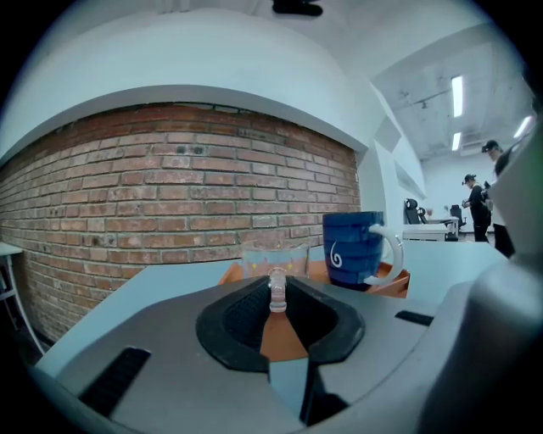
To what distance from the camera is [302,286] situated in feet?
0.280

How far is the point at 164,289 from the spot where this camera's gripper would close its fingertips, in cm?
30.7

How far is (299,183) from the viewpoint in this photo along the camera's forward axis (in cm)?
62.1

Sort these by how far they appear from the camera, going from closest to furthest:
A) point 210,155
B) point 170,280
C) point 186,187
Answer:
point 170,280 < point 186,187 < point 210,155

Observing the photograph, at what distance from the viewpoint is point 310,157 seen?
2.188 ft

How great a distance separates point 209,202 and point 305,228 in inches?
17.79

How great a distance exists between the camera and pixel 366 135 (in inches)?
29.33

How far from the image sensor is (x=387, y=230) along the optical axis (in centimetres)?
9.2

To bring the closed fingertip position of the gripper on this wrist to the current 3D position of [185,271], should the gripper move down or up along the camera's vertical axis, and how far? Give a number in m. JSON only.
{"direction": "down", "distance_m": 0.118}

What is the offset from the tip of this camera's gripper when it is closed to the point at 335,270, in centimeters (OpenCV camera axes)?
(6.1, 0.8, 2.0)

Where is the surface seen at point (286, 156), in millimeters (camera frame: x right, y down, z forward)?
(62, -299, 599)

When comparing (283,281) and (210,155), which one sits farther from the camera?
(210,155)

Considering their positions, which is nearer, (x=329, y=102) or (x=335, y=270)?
(x=335, y=270)

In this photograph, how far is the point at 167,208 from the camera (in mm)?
382

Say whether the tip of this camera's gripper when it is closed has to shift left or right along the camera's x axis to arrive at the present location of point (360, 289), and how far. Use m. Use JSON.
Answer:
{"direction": "right", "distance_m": 0.087}

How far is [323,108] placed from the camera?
1.821 ft

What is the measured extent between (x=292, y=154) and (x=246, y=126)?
0.262 meters

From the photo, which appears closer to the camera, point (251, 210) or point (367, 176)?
point (251, 210)

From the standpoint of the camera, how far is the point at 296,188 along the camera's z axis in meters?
0.613

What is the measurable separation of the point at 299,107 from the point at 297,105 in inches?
0.44

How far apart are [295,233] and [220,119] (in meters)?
0.629

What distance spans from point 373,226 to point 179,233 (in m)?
0.526

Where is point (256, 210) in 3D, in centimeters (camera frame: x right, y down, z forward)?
(-7.1, -2.5, 52.4)

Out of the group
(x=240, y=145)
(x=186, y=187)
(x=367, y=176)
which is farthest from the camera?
(x=367, y=176)

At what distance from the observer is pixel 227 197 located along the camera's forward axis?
477 mm

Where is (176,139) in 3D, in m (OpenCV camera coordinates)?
(-0.386, -0.309, 0.393)

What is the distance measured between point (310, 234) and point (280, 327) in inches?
22.10
